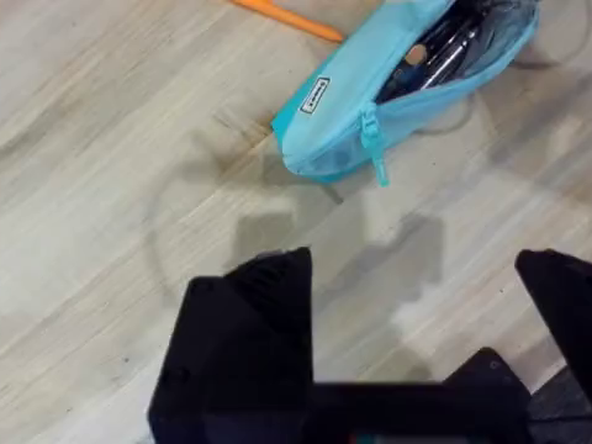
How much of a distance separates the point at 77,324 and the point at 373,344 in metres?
0.271

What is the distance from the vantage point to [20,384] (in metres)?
0.410

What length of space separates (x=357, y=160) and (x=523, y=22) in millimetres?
170

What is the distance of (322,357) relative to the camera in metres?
0.423

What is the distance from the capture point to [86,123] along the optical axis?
402 mm

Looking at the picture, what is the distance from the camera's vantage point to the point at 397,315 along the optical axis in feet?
1.392

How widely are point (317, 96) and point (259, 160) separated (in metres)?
0.087

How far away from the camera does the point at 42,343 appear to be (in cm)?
40.9

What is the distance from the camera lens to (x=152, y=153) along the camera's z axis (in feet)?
1.332

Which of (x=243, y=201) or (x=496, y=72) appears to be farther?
(x=243, y=201)

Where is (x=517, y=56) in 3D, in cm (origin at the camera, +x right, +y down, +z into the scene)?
(20.9, -15.7, 41.8)

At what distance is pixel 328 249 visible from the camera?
0.418m

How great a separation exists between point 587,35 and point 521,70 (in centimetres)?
7.5

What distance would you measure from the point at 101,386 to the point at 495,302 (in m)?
0.376

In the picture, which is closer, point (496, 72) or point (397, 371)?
point (496, 72)

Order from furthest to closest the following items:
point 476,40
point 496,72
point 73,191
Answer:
point 73,191, point 476,40, point 496,72

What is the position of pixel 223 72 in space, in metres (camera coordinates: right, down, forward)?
(-0.064, -0.134, 0.405)

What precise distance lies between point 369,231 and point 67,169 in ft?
0.904

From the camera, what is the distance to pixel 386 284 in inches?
16.63

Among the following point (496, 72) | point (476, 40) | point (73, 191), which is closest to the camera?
point (496, 72)

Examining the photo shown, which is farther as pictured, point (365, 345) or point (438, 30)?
point (365, 345)

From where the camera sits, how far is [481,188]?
0.422 m

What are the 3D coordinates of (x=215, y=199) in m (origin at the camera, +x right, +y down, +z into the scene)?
(-0.073, -0.021, 0.410)
